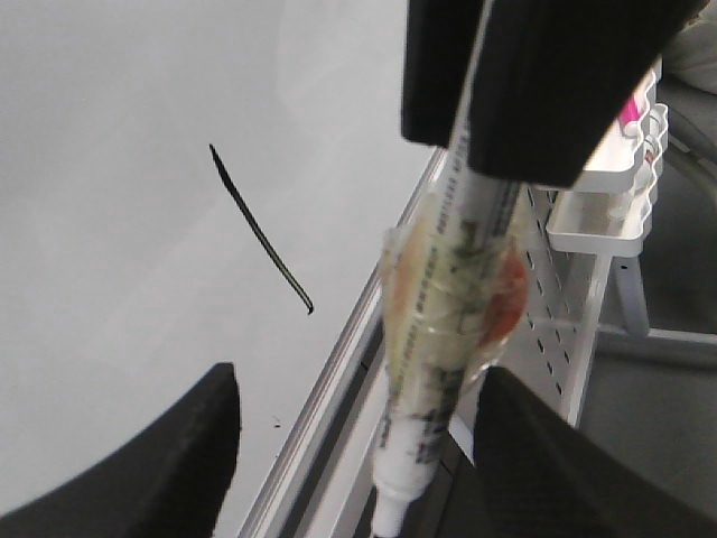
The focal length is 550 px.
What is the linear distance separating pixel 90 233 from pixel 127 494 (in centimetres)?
11.2

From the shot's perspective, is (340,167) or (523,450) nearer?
(523,450)

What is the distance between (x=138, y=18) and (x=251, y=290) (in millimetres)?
100

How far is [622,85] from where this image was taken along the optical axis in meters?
0.09

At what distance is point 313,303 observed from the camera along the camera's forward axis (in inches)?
9.56

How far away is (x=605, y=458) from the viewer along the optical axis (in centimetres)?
8.1

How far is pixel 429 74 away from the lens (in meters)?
0.10

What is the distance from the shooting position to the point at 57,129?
0.15 meters

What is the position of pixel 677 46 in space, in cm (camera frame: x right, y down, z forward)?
(42.6, -26.8, 74.8)

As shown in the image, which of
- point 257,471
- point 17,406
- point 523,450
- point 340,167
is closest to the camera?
point 523,450

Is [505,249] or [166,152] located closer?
[505,249]

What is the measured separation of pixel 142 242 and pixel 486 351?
0.370ft

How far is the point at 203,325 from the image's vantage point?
196 mm

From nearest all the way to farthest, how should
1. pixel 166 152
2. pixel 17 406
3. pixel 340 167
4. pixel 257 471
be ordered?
pixel 17 406 < pixel 166 152 < pixel 257 471 < pixel 340 167

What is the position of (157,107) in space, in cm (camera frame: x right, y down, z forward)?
(-6.5, -4.5, 17.8)

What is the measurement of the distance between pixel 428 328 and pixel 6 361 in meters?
0.11

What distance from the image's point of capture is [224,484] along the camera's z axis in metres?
0.10

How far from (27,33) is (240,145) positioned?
7.6 centimetres

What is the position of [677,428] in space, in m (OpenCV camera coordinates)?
(0.506, 0.290, 0.889)

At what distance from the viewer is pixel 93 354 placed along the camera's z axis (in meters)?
0.16

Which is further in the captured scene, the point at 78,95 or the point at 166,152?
the point at 166,152

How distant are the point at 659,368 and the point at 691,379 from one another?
5.1cm

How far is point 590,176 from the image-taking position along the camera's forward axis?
0.45m
